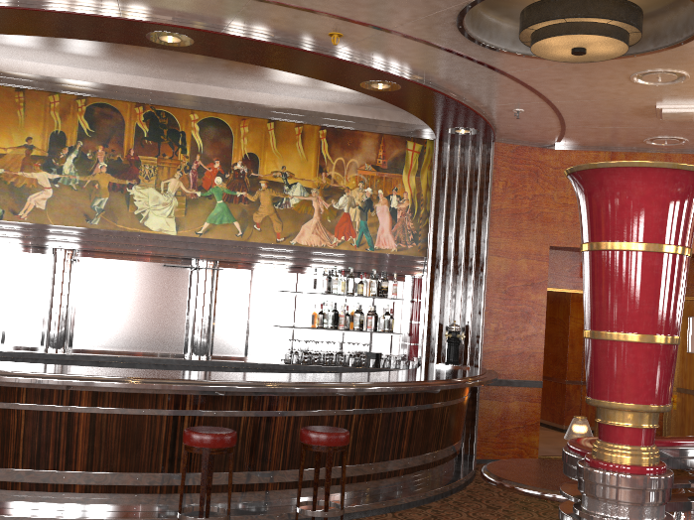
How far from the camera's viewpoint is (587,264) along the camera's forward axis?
2.30m

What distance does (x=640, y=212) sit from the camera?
218 centimetres

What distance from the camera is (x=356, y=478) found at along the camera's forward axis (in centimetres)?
698

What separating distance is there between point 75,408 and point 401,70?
12.1ft

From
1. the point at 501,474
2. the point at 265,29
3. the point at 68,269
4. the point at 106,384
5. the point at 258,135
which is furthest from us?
the point at 258,135

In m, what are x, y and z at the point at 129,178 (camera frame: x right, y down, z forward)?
(-2.21, -0.83, 8.97)

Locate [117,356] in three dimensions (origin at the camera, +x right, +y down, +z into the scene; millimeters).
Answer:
(-2245, 948, 8647)

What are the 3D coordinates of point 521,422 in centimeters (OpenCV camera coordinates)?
(194, 180, 978)

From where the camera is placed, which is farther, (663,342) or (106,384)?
(106,384)

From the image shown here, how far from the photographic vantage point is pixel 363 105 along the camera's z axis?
9586mm

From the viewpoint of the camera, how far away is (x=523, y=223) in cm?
986

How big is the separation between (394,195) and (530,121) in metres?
1.73

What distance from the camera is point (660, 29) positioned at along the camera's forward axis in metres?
6.23

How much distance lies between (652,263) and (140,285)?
7.57 m

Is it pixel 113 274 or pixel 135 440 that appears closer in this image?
pixel 135 440

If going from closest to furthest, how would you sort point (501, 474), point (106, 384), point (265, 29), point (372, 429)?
1. point (501, 474)
2. point (106, 384)
3. point (265, 29)
4. point (372, 429)

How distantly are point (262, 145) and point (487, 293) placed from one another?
116 inches

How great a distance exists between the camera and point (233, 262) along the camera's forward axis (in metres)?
9.39

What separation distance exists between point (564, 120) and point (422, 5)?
11.3 ft

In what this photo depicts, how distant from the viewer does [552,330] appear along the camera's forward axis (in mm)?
13242

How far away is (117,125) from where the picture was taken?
8.96 meters

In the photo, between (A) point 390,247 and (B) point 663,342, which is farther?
(A) point 390,247

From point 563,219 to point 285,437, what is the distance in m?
4.82
